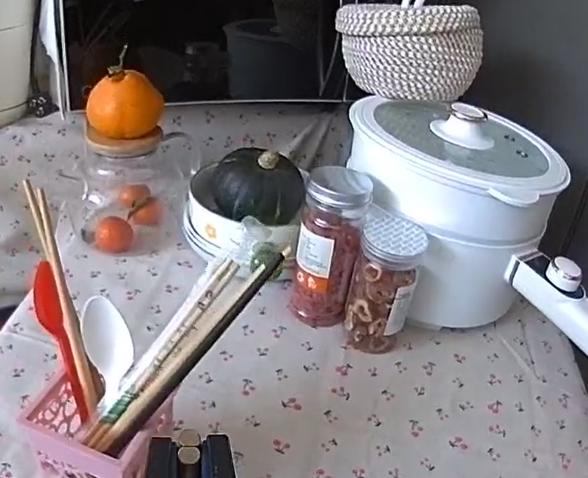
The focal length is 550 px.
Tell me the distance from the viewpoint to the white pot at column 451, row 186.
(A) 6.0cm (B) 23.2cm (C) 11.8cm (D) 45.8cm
(D)
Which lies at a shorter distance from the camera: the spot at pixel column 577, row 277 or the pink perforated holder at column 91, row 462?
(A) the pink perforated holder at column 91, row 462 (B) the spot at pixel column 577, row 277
(A)
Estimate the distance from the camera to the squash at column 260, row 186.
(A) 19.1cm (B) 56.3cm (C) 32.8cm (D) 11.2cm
(B)
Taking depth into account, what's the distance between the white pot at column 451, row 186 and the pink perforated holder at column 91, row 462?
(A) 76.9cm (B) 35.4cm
(B)
